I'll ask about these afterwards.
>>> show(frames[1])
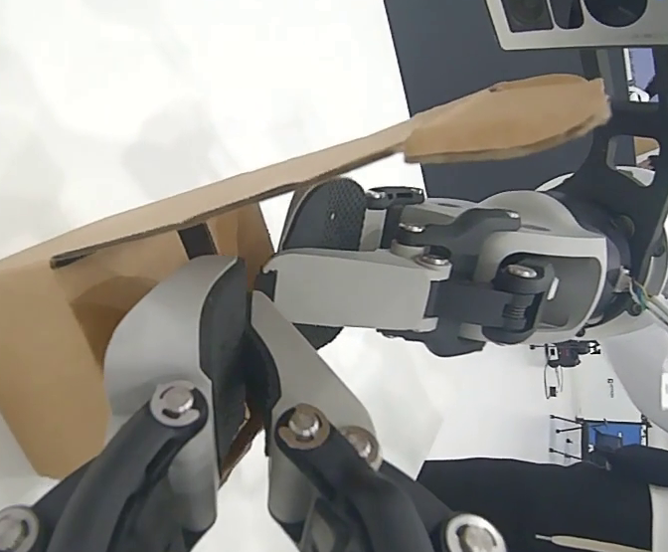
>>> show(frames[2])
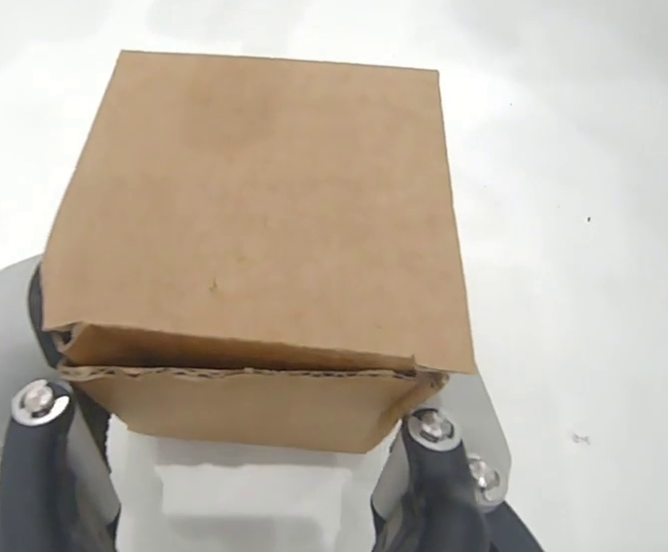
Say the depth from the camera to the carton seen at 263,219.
The carton seen at 263,219 sits about 9.7 cm away.

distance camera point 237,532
It's 14.0 cm away.

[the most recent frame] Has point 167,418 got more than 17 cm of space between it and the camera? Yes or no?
no

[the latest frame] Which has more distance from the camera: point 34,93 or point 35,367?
My answer is point 34,93.

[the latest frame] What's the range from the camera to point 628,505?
It's 16.2 cm away.

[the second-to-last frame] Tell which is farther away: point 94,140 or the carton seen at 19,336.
The more distant is point 94,140.

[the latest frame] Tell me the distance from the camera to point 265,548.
Its depth is about 14.0 cm.

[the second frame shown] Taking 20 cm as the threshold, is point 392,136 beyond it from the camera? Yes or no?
no

